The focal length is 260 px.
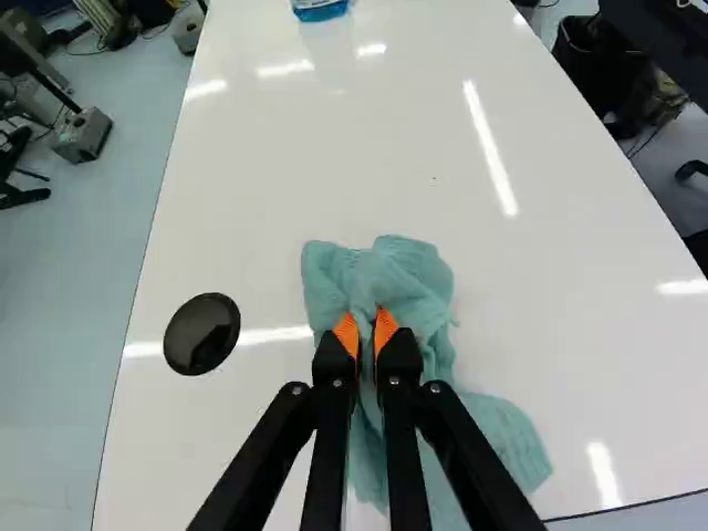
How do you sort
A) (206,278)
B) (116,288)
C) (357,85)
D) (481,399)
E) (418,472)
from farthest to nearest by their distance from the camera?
(116,288), (357,85), (206,278), (481,399), (418,472)

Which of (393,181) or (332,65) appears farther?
(332,65)

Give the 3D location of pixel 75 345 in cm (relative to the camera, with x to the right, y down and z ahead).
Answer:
(-134.3, 32.1, 118.7)

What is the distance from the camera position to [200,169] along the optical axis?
380mm

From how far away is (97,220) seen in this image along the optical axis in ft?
4.856

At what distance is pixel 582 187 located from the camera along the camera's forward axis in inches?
11.40

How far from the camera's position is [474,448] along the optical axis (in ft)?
0.315

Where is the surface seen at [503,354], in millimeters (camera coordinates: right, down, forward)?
(125, 70, 236)

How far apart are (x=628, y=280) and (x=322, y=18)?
0.643 metres

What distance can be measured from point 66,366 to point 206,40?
1499 millimetres

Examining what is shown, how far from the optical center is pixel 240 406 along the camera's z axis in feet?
0.813

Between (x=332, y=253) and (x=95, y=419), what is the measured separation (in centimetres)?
149.2

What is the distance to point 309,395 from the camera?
12.2cm

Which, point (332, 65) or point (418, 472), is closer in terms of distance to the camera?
point (418, 472)

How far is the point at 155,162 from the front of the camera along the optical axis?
159.2 centimetres

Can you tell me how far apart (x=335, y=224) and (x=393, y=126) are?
170 millimetres

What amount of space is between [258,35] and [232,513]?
713 millimetres

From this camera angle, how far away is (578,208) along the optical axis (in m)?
0.281

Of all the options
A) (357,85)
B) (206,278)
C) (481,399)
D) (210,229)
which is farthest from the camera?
(357,85)

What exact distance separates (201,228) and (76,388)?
1.406m

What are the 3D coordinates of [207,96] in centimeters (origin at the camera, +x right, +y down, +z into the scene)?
(-27.2, -31.1, 45.0)

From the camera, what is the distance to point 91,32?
264.4cm

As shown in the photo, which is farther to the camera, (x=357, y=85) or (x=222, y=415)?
(x=357, y=85)
